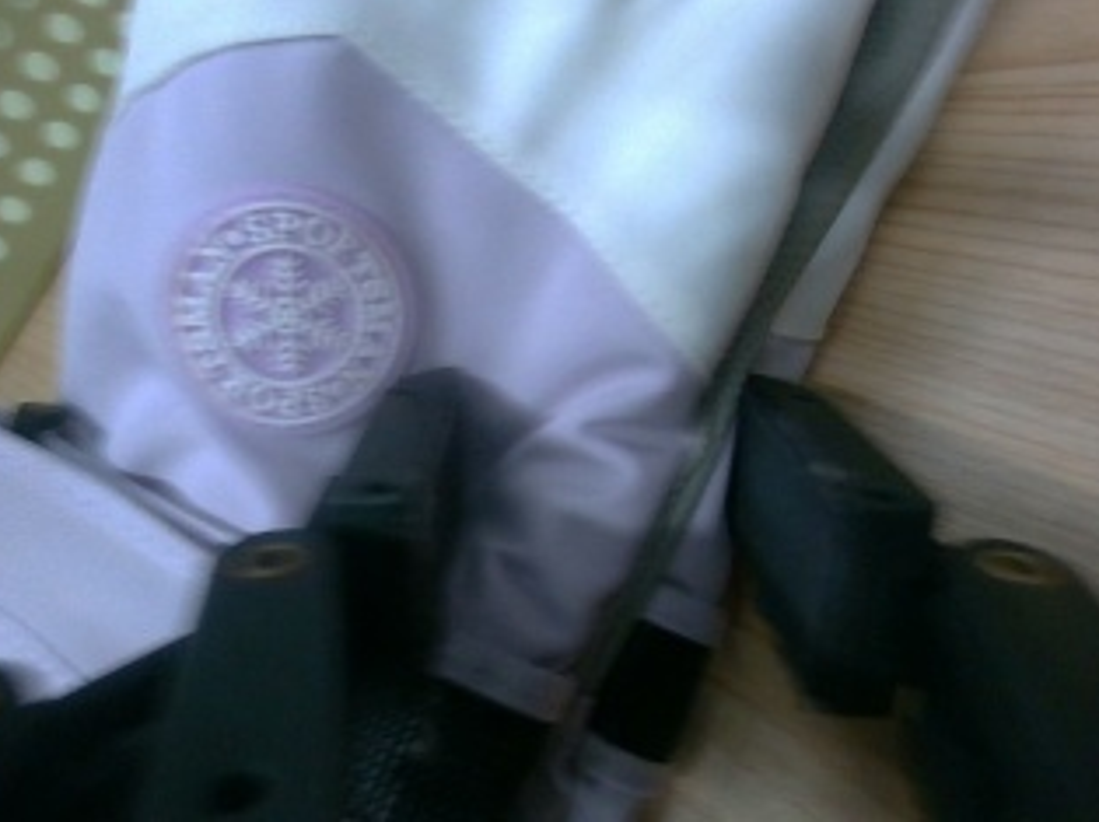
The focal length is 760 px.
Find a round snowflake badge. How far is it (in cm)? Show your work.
Pixel: (288, 316)
Opposite edges: (209, 225), (375, 391)
Size in the image = sqrt((375 - 209)^2 + (391 - 225)^2) = 235 px
Actual size ≈ 3.0 cm
Depth = focal length * actual size / size in the image = 760 * 3.0 / 235 = 9.7 cm
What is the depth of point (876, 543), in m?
0.07
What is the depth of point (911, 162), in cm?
11.3
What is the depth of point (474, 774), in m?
0.09
